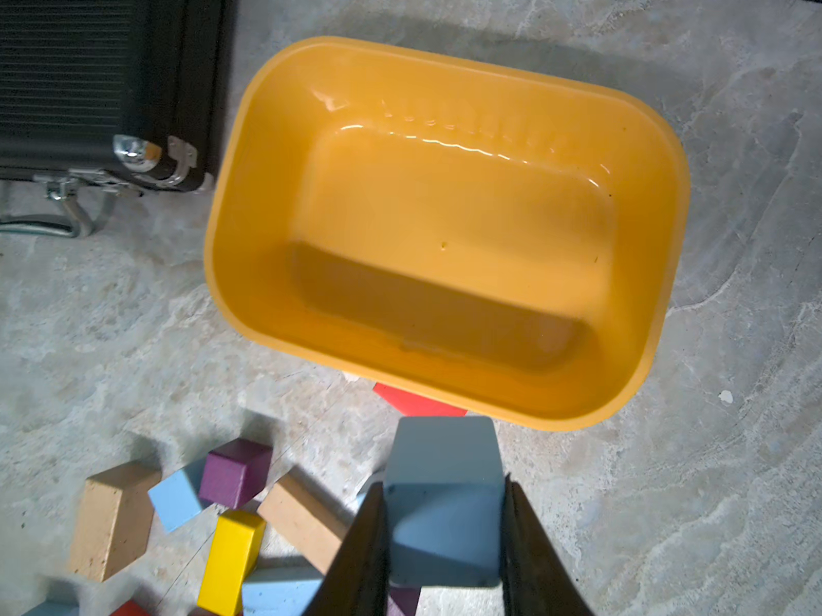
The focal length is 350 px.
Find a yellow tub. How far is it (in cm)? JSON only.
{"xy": [447, 221], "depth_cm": 24.6}
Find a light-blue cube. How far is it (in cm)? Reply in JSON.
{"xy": [176, 501], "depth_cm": 22.6}
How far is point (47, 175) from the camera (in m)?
0.246
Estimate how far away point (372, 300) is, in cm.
24.7
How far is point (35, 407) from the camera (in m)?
0.269
